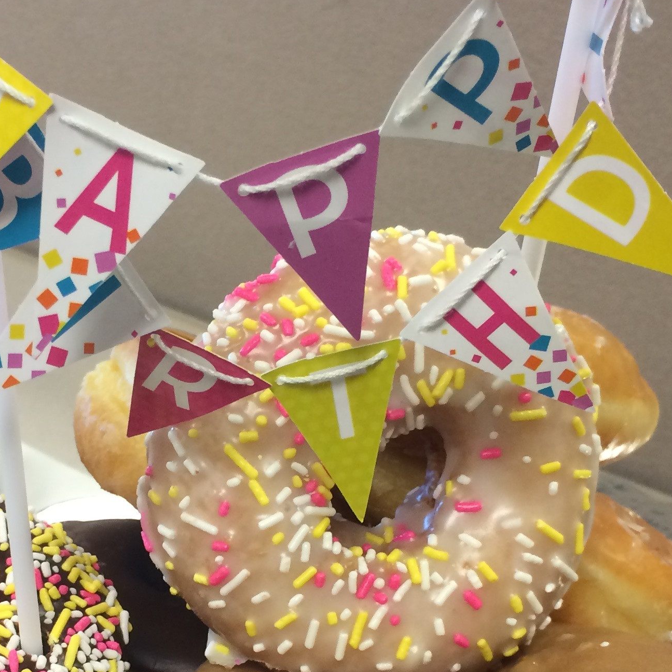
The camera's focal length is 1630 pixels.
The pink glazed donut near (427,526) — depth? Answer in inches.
12.6 inches
